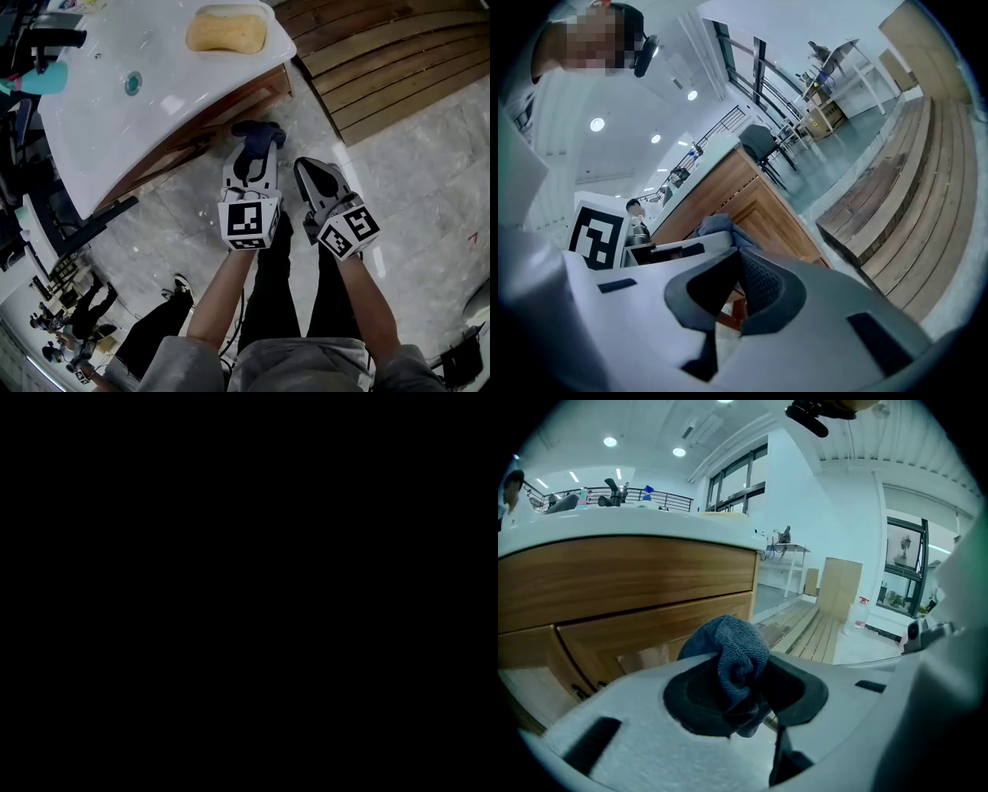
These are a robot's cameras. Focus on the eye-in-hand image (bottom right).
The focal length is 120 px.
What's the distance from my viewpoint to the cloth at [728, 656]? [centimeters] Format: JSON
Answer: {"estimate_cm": 8.2}
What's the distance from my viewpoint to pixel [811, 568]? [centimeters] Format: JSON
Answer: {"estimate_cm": 187.4}
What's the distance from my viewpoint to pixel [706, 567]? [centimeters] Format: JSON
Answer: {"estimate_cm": 13.8}
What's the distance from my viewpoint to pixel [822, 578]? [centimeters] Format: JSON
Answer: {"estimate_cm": 176.5}
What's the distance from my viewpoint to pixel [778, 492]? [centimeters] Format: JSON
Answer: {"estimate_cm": 201.6}
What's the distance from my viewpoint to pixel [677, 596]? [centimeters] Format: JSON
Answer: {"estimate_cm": 12.2}
